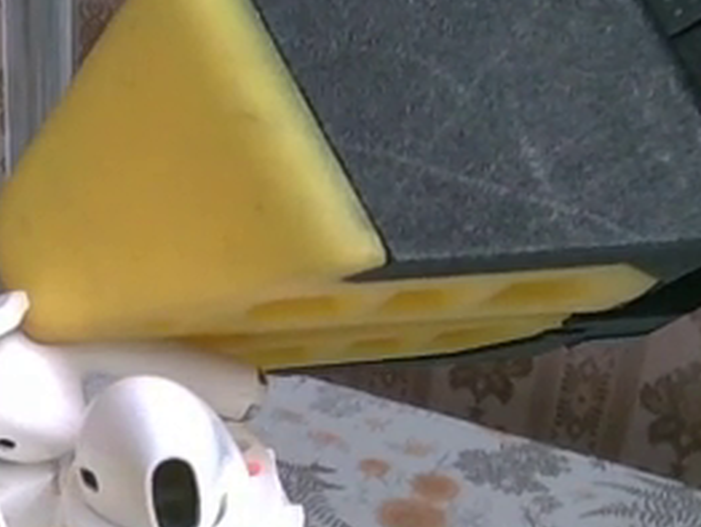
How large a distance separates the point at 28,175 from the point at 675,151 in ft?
0.19

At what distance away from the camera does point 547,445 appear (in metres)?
0.78

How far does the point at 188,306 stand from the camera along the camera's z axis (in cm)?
9.2

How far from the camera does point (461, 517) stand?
609 mm

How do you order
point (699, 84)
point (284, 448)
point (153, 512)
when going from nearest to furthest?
point (153, 512)
point (699, 84)
point (284, 448)

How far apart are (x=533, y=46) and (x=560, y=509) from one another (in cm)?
57.4

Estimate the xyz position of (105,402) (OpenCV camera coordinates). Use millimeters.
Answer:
(-19, 11, 78)

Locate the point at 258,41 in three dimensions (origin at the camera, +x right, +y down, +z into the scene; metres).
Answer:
(-0.008, -0.019, 0.089)

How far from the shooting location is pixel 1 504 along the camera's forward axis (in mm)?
74

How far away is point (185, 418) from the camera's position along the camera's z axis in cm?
7.8

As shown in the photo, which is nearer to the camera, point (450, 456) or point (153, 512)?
point (153, 512)

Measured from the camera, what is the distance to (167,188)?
0.09m

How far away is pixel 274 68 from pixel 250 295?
19 mm

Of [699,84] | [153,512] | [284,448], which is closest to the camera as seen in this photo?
[153,512]

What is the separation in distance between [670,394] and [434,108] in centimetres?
68.2

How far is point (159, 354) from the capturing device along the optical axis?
0.10 m

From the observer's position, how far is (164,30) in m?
0.09

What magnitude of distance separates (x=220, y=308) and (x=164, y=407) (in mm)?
16

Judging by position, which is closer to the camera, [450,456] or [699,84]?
[699,84]

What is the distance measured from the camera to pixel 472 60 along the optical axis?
91 millimetres

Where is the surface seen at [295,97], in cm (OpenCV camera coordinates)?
(-0.5, -1.4, 8.8)

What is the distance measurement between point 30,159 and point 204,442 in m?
0.04
